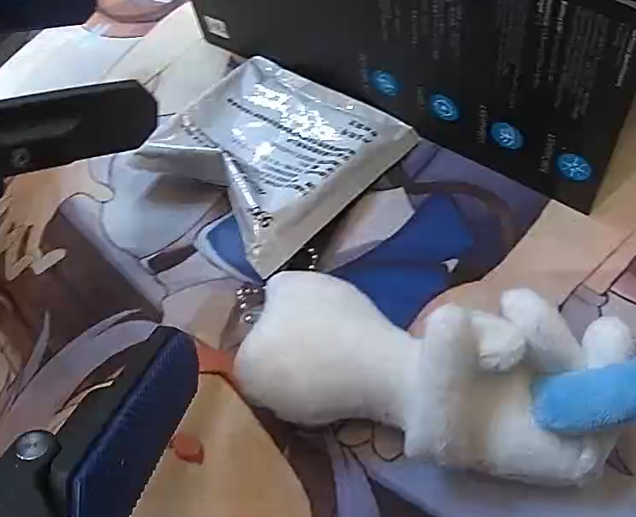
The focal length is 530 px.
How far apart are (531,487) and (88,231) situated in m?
0.160

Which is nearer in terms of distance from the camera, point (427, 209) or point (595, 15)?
point (595, 15)

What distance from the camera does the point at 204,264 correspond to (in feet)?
0.530

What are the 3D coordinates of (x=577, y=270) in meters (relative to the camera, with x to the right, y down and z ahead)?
(0.073, 0.005, 0.137)

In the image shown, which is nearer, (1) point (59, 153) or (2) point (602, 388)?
(2) point (602, 388)

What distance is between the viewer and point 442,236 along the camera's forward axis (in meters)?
0.151

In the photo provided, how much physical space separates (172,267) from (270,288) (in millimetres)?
46

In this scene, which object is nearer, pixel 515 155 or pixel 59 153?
pixel 59 153

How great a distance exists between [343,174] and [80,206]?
102 mm

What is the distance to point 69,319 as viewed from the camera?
0.161 m

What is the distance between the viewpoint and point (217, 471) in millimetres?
130

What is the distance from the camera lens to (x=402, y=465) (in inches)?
4.82

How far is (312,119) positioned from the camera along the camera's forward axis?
0.173 metres

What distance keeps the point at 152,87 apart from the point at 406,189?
122mm

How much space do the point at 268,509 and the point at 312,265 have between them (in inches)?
2.76

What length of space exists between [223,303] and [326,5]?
0.095 m

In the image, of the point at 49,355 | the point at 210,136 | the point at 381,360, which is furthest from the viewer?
the point at 210,136

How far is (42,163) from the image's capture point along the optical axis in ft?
0.379

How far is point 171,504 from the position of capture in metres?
0.127

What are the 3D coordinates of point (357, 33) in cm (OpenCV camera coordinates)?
(1.1, -6.8, 15.0)

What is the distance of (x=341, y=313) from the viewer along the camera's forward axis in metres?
0.122

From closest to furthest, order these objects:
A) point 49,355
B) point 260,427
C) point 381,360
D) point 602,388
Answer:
point 602,388, point 381,360, point 260,427, point 49,355

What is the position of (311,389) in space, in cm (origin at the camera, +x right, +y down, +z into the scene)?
(-0.2, 3.0, 11.7)
